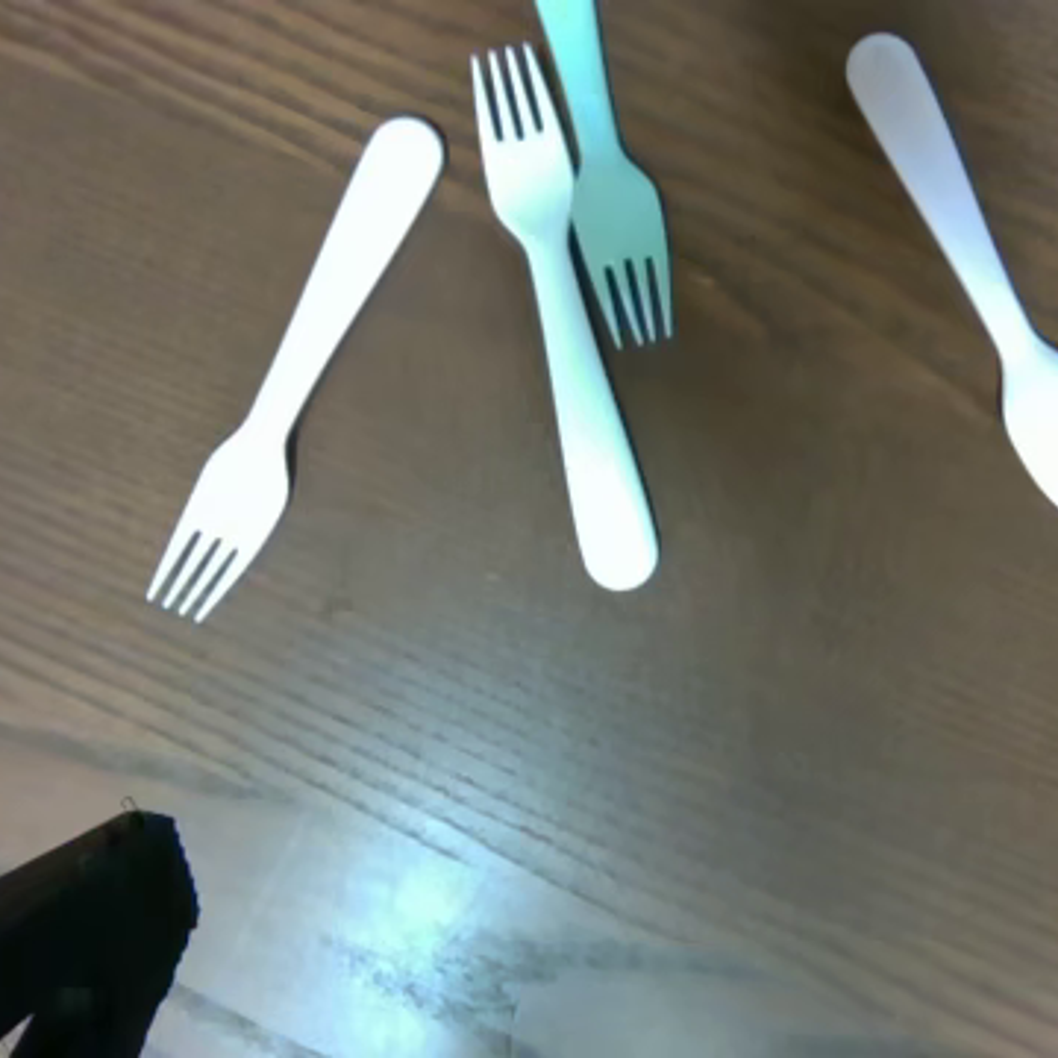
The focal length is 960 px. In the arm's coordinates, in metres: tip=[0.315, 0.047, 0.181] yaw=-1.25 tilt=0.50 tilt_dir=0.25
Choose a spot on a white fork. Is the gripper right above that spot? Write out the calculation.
White fork: pixel (233, 512)
Spot straight below the gripper: (591, 667)
Gap right in the image ≈ -0.108 m
Gap up in the image ≈ 0.044 m
Image right, in the arm's axes = (cos(yaw), sin(yaw)) = (cos(-1.25), sin(-1.25)) = (0.315, -0.949)
Image up, in the arm's axes = (-sin(yaw), cos(yaw)) = (0.949, 0.315)
Move = gap right × image right + gap up × image up = -0.108 × (0.315, -0.949) + 0.044 × (0.949, 0.315) = (0.008, 0.116) m
New position = tip + move = (0.315, 0.047) + (0.008, 0.116) = (0.323, 0.163) m
Length of the move = √(0.008² + 0.116²) = 0.116 m
Lined up (within 0.02 m)? 0.116 ≥ 0.02, so no
